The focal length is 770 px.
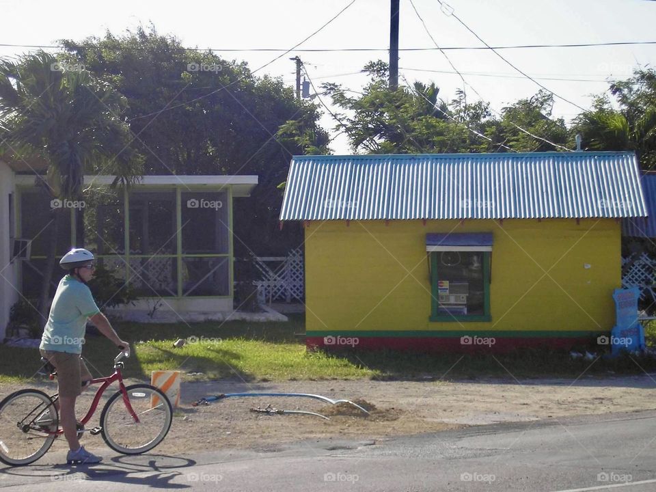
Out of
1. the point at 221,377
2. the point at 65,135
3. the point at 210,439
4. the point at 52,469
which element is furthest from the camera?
the point at 65,135

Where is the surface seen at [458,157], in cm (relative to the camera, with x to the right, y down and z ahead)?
(255, -173, 1507)

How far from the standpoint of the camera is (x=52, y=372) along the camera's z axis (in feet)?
24.1

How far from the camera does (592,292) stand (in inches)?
543

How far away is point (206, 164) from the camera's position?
28016 millimetres

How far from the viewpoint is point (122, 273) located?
19.4 meters

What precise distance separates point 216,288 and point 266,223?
6035mm

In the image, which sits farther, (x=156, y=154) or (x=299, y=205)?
(x=156, y=154)

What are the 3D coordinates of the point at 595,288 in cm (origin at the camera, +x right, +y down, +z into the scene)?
(480, 75, 1381)

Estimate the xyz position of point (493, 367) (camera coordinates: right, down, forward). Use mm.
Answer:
(2807, 2055, 13039)

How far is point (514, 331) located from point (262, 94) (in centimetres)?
1688

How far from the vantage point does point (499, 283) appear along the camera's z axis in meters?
14.0

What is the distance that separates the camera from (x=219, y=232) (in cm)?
2073

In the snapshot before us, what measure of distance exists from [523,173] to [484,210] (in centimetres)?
138

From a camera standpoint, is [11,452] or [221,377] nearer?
[11,452]

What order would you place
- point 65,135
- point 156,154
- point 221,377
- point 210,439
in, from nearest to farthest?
1. point 210,439
2. point 221,377
3. point 65,135
4. point 156,154

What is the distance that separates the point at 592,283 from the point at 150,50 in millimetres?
19477

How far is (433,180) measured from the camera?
47.9 feet

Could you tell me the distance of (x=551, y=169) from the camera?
47.8 feet

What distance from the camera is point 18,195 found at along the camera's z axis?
19.4m

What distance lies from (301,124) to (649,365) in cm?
1592

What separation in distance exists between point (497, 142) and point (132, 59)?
13.2 metres

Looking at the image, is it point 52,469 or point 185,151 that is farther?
point 185,151
